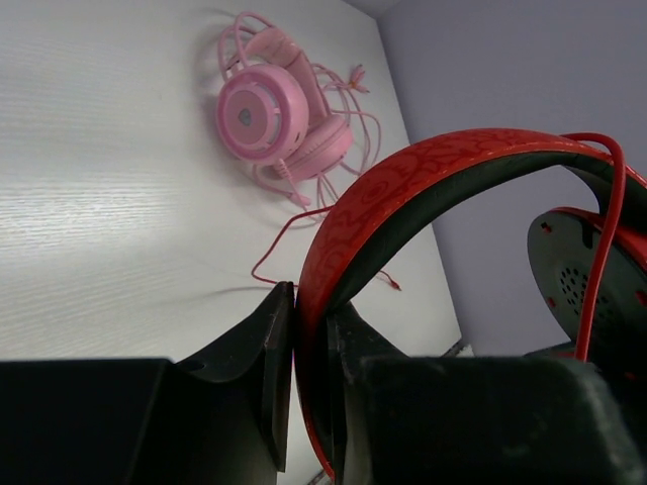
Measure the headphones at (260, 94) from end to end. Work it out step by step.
Actual size ~ 18.4 cm
Edges: (218, 46), (327, 171)
Size in pixels = sqrt((327 - 218)**2 + (171 - 46)**2) = 166 px
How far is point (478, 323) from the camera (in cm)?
82.6
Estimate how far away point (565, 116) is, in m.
0.675
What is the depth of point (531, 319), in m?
0.762
